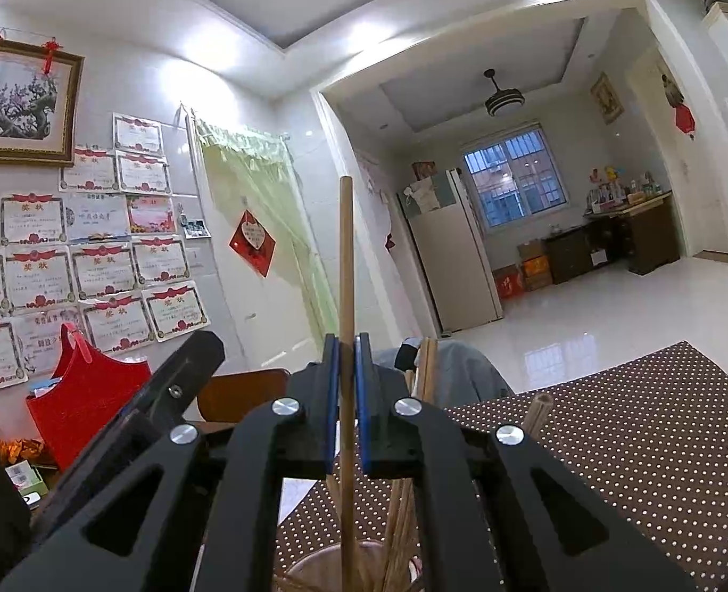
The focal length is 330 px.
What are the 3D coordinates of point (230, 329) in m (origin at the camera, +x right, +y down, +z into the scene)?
(-0.612, 0.165, 1.441)

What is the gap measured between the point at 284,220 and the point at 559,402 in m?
1.970

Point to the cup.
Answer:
(305, 575)

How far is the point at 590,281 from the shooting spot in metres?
2.923

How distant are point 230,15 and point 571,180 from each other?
374.3cm

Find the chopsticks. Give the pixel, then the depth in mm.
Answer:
[399, 526], 152 mm

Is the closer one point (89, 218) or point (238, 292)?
point (89, 218)

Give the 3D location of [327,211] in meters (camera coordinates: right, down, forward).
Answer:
(-0.259, -0.596, 2.270)

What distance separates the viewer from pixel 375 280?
2.238 metres

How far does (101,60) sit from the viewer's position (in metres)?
0.880

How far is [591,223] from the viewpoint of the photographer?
3011mm

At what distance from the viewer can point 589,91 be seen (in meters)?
2.709

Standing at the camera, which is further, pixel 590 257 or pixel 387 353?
pixel 590 257

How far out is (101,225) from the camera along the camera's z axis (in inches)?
35.81

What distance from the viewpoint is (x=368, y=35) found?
1704mm

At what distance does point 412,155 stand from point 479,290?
75.29 inches

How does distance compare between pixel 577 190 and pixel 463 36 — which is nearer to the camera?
pixel 463 36

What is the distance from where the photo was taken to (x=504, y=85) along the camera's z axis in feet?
9.200

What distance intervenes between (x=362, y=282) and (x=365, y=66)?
1.541 m
